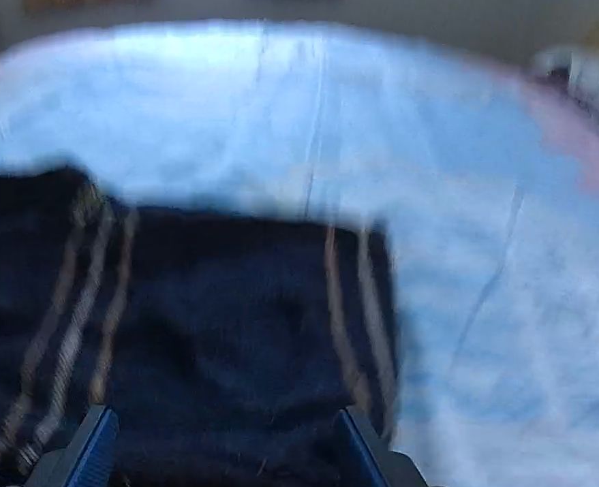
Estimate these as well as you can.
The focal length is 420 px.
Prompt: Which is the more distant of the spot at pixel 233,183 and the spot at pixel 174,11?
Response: spot at pixel 174,11

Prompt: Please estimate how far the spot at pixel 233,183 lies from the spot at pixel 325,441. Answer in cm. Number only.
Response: 20.6

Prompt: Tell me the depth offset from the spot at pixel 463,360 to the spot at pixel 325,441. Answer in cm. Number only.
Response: -5.3

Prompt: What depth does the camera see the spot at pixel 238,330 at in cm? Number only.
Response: 17.1

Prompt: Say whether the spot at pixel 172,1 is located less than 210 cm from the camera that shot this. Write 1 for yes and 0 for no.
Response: 1

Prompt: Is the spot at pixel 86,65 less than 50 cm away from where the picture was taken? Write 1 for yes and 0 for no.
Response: 0

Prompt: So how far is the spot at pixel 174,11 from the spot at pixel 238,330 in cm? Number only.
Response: 194.7

